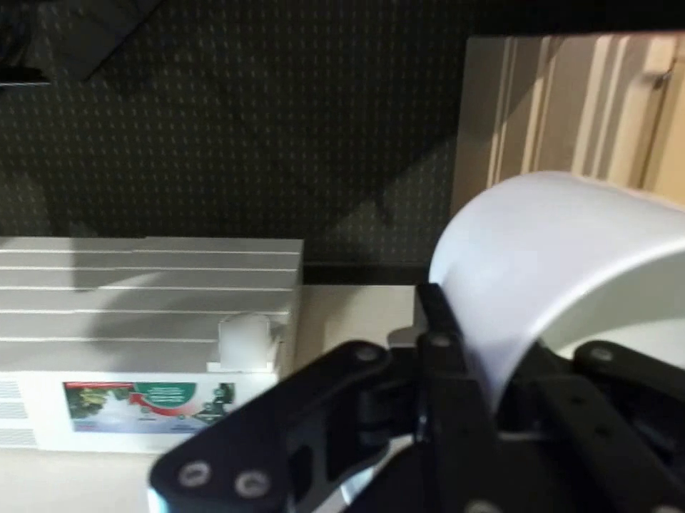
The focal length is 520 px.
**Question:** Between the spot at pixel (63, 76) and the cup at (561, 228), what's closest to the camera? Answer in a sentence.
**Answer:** Weighing the spot at pixel (63, 76) against the cup at (561, 228) for camera distance, the nearer is the cup at (561, 228).

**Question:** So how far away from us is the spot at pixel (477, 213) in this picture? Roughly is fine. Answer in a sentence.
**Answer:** In this image, the depth of the spot at pixel (477, 213) is roughly 17 cm.

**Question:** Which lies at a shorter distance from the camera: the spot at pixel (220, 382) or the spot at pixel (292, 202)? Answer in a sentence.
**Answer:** Depth-wise, of the spot at pixel (220, 382) and the spot at pixel (292, 202), the nearer is the spot at pixel (220, 382).

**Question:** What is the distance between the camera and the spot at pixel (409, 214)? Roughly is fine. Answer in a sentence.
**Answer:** Relative to the camera, the spot at pixel (409, 214) sits at a depth of 120 cm.

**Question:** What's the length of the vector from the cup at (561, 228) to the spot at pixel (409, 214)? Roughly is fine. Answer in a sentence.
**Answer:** The real-world distance between the cup at (561, 228) and the spot at pixel (409, 214) is approximately 108 cm.

